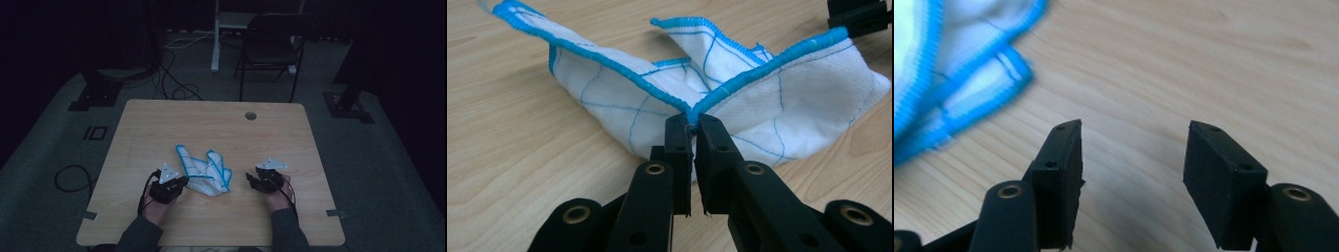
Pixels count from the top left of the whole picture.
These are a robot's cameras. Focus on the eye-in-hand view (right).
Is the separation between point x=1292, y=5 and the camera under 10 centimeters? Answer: no
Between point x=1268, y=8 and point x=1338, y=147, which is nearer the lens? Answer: Of the two, point x=1338, y=147 and point x=1268, y=8, the one nearest the camera is point x=1338, y=147.
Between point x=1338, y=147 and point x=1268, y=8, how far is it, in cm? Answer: Taking depth into account, point x=1268, y=8 and point x=1338, y=147 are 10.2 centimeters apart.
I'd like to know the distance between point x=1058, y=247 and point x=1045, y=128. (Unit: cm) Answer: A string stretched from point x=1058, y=247 to point x=1045, y=128 would measure 7.4 centimeters.
